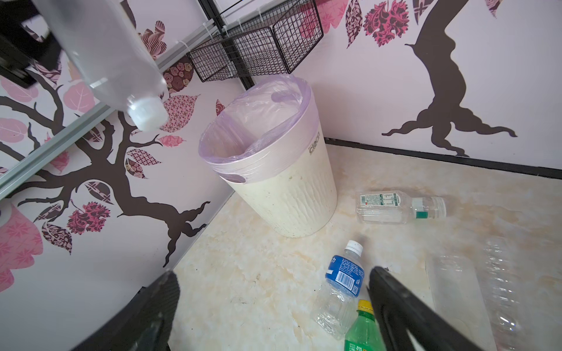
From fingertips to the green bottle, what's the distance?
roughly 12.8 inches
